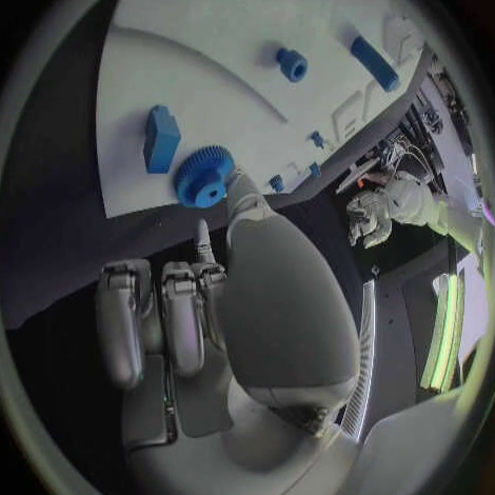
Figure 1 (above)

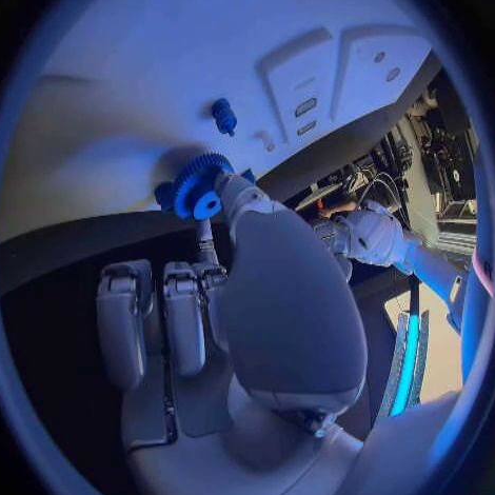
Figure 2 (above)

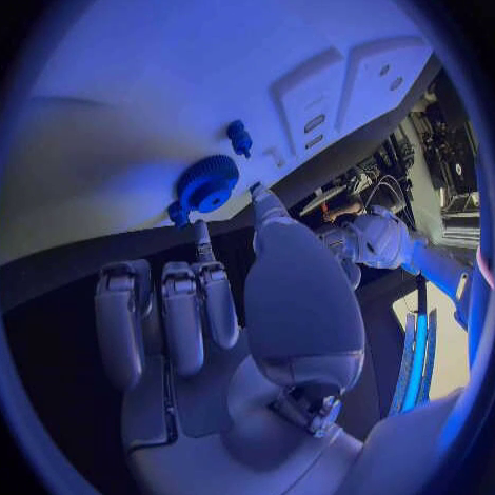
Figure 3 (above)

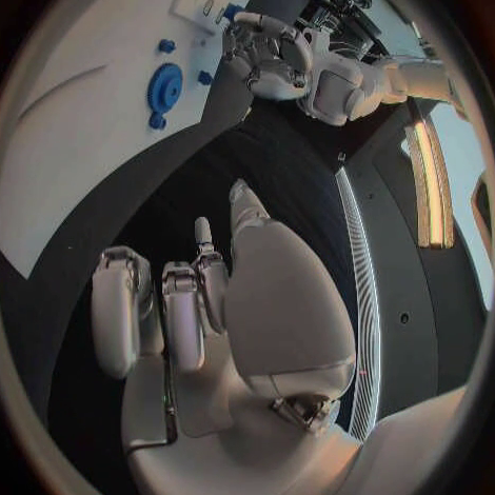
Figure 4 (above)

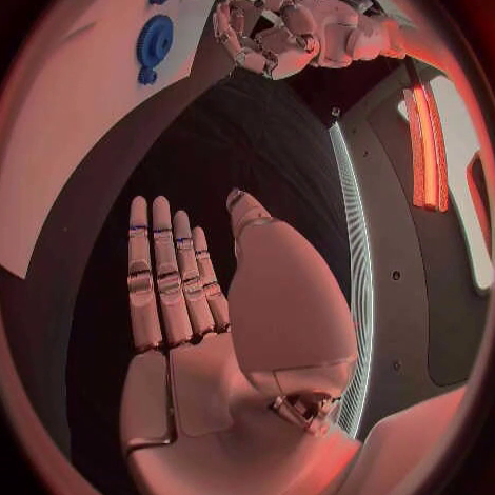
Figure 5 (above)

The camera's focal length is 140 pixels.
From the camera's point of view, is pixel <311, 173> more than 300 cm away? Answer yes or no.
No

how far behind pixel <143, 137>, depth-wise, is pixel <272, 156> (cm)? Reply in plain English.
Relative to the camera, pixel <272, 156> is deeper than pixel <143, 137> by 80.3 cm.

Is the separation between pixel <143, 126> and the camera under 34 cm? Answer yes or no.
Yes

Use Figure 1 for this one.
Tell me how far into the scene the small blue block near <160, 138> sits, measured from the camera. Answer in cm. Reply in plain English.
The depth of the small blue block near <160, 138> is 4.9 cm.

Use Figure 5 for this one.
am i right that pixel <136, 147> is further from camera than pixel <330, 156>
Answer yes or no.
No

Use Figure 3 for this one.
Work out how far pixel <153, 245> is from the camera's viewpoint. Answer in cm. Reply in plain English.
Along the camera's viewing axis, pixel <153, 245> is 21.1 cm out.

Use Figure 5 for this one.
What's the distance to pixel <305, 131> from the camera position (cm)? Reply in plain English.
Along the camera's viewing axis, pixel <305, 131> is 143.5 cm out.

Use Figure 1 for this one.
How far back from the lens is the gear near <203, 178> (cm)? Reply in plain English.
In camera coordinates, the gear near <203, 178> has a depth of 10.8 cm.

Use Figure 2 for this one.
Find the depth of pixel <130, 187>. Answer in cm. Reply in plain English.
Pixel <130, 187> appears at a camera distance of 9.5 cm.

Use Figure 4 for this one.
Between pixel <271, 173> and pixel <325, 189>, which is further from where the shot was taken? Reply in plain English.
Of the two, pixel <325, 189> and pixel <271, 173>, the farther is pixel <325, 189>.

